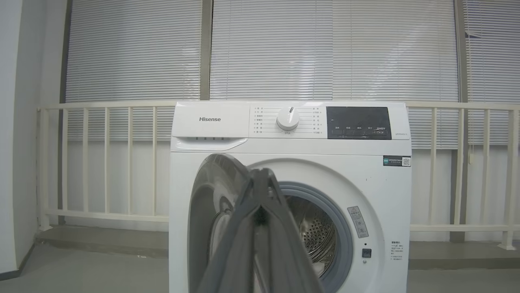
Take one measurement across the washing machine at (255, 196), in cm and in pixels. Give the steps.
Actual size ≈ 57.1 cm
Edges: (170, 196), (410, 196)
Apparent size = 410 - 170 = 240 px
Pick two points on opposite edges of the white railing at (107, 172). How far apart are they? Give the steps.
Actual size ≈ 68.2 cm
Edges: (106, 102), (108, 219)
Apparent size = √((108 - 106)² + (219 - 102)²) = 117 px
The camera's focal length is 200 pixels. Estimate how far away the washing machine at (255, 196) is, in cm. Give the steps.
Depth = focal length · actual size / apparent size = 200 · 57.1 / 240 = 47.6 cm
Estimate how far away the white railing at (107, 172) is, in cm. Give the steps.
Depth = focal length · actual size / apparent size = 200 · 68.2 / 117 = 116.6 cm
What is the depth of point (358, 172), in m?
0.46
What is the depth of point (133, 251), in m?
1.14
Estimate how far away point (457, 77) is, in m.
1.13
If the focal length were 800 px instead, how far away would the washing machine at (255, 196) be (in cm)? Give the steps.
Depth = focal length · actual size / apparent size = 800 · 57.1 / 240 = 190.3 cm
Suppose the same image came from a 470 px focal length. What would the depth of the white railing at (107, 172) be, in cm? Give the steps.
Depth = focal length · actual size / apparent size = 470 · 68.2 / 117 = 274.0 cm
